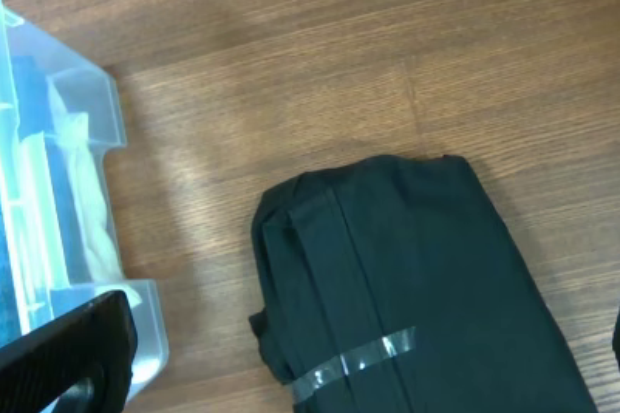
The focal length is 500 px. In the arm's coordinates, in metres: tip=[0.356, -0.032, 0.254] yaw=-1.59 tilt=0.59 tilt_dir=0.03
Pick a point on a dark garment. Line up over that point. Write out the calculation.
Dark garment: at (385, 251)
Spot straight below the gripper: (400, 246)
Gap right in the picture ≈ -0.009 m
Gap up in the picture ≈ -0.003 m
Picture right, in the arm's axes = (cos(yaw), sin(yaw)) = (cos(-1.59), sin(-1.59)) = (-0.019, -1.000)
Picture up, in the arm's axes = (-sin(yaw), cos(yaw)) = (1.000, -0.019)
Move = gap right * picture right + gap up * picture up = -0.009 * (-0.019, -1.000) + (-0.003) * (1.000, -0.019) = (-0.003, 0.009) m
Target = tip + move = (0.356, -0.032) + (-0.003, 0.009) = (0.353, -0.023) m
Distance to move = sqrt((-0.003)^2 + 0.009^2) = 0.009 m
Lined up before the move (within 0.02 m)? 0.009 < 0.02, so yes
